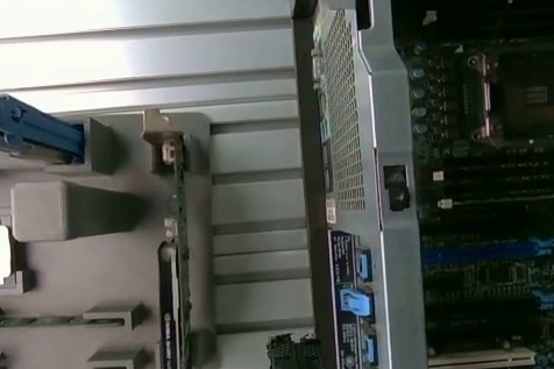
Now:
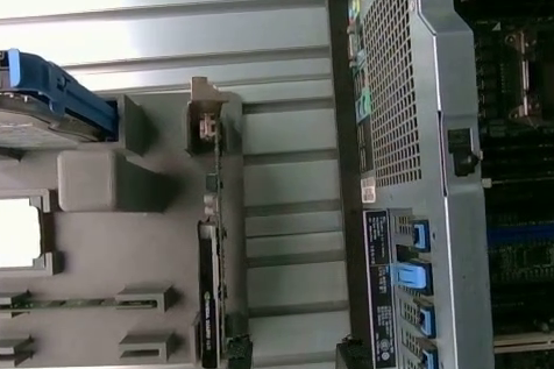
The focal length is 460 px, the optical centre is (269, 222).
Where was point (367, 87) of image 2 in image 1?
[327, 111]
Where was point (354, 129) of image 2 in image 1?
[319, 150]
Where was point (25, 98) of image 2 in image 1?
out of view
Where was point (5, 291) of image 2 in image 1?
out of view
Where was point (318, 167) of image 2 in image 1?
[285, 185]
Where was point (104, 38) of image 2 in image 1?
[74, 60]
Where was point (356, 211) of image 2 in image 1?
[321, 230]
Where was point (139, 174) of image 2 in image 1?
[101, 197]
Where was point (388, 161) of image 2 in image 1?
[343, 186]
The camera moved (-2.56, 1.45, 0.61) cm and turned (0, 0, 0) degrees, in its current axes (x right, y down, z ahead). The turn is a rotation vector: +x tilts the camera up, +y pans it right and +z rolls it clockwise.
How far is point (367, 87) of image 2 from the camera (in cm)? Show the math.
Match in image 1: (327, 111)
Lens distortion: small
With the camera's turn undone = (327, 111) rotated by (0, 0, 0) degrees = (327, 111)
Shift in x = 327 − 367 = -40 px
Pixels from centre = 327 − 269 = 58 px
Depth = (focal length × move right − pixels from centre × move ahead) ÷ shift = (460 × (-2.56) − 58 × 0.61) ÷ (-40) = (-1177.6 − 35.38) ÷ (-40) = -1212.98 ÷ (-40) = 30.3 cm
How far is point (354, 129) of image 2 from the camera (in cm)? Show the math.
Match in image 1: (319, 150)
Lens distortion: small
With the camera's turn undone = (319, 150) rotated by (0, 0, 0) degrees = (319, 150)
Shift in x = 319 − 354 = -35 px
Pixels from centre = 319 − 269 = 50 px
Depth = (focal length × move right − pixels from centre × move ahead) ÷ shift = (460 × (-2.56) − 50 × 0.61) ÷ (-35) = (-1177.6 − 30.5) ÷ (-35) = -1208.1 ÷ (-35) = 34.5 cm
